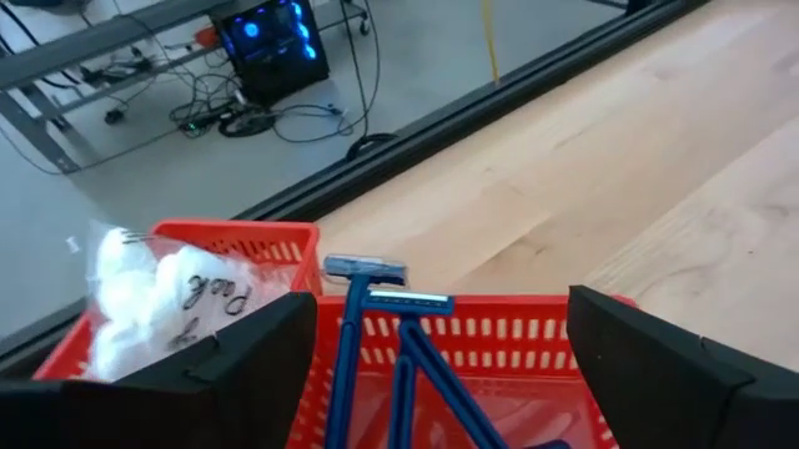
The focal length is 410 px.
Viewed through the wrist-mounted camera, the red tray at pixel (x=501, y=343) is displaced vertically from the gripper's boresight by 2.4 inches down.
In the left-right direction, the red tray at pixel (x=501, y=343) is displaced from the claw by 1.4 inches to the right.
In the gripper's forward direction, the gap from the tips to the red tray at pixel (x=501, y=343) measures 2.5 inches.
